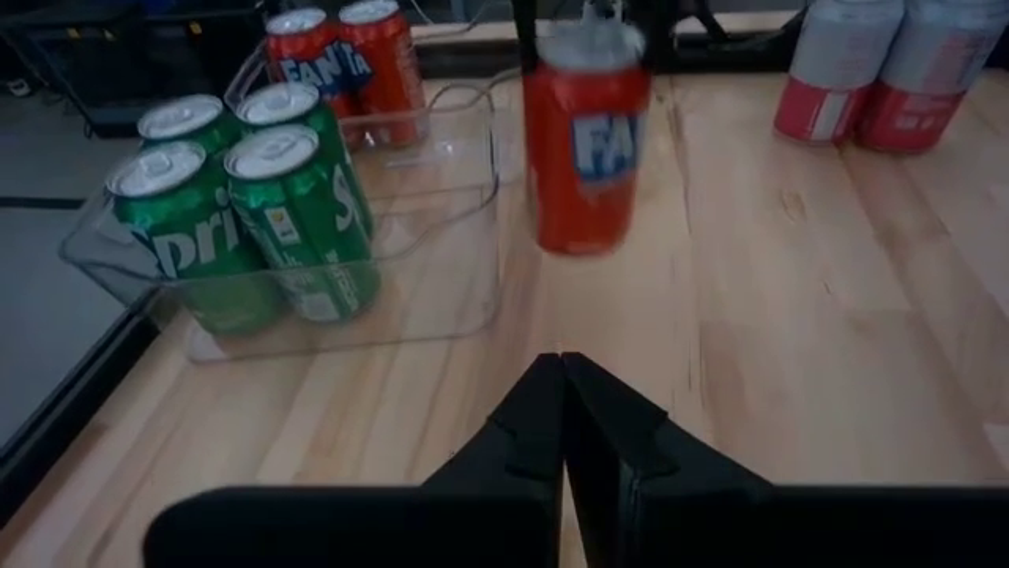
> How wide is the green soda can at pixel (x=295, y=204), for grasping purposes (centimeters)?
In reality, the green soda can at pixel (x=295, y=204) is 6.1 centimeters wide.
